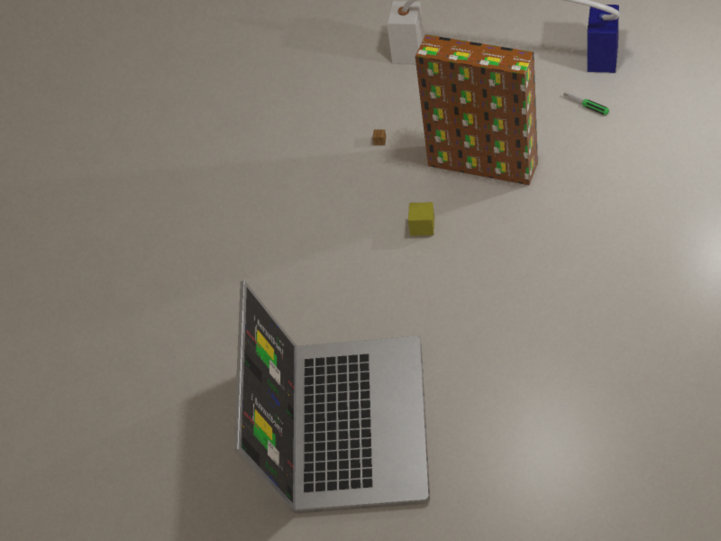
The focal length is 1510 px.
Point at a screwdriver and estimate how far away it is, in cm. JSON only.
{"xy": [590, 105], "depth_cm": 288.6}
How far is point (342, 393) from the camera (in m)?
2.535
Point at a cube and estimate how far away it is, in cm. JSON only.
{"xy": [378, 137], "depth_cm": 288.7}
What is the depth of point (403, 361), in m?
2.564
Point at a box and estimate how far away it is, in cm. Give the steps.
Location: (479, 108)
Edge pixels: (422, 111), (535, 107)
Size in pixels = √((535 − 422)² + (111 − 107)²) = 113 px
Real size ≈ 20.7 cm
Depth = focal length × real size ÷ size in pixels = 1510 × 20.7 ÷ 113 = 276.6 cm
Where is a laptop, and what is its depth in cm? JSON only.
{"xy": [330, 417], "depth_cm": 250.8}
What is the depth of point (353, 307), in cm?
266.3
